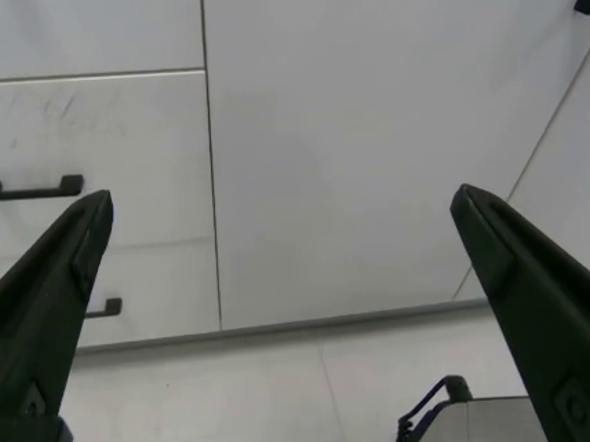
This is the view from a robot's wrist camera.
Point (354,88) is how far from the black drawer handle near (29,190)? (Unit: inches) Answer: It comes to 13 inches.
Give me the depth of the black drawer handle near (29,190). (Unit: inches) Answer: About 17 inches from the camera.
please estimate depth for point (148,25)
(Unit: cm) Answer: It's roughly 37 centimeters from the lens.
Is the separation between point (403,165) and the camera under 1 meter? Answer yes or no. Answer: Yes
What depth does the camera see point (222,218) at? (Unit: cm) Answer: 53 centimeters or so.
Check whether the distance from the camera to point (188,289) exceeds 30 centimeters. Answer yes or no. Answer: Yes
